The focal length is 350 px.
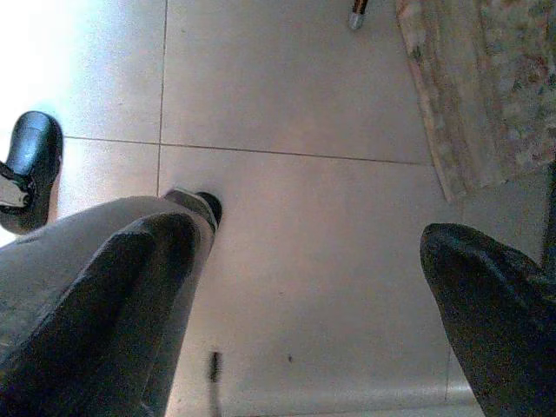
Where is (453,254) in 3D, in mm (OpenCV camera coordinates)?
(41, 12, 83)

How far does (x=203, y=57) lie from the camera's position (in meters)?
0.585

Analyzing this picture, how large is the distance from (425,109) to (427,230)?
62.9 centimetres

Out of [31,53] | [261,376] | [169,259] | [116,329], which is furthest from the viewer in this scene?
[261,376]

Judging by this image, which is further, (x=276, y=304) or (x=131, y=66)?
(x=276, y=304)

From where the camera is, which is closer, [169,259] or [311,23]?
[169,259]

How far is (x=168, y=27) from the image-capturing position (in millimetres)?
573

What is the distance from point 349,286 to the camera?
662 millimetres

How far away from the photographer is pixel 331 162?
0.636 meters

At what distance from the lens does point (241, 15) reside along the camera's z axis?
0.589m

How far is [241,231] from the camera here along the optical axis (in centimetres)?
62.3

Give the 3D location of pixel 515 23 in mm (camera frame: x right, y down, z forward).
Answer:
(447, -341, 662)

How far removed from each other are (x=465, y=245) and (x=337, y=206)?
1.867 ft

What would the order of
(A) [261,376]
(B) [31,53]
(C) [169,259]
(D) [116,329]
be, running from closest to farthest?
(D) [116,329]
(C) [169,259]
(B) [31,53]
(A) [261,376]

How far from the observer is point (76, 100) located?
563 millimetres

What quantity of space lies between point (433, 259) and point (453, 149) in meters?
0.659

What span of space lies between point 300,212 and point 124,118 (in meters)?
0.335

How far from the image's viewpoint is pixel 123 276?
0.067 m

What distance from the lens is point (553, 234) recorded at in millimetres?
695

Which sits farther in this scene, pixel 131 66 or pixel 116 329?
pixel 131 66

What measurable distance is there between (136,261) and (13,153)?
0.607 m

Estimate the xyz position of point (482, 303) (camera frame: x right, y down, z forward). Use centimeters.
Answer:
(4.2, 2.1, 7.3)

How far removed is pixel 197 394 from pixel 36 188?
1.475ft
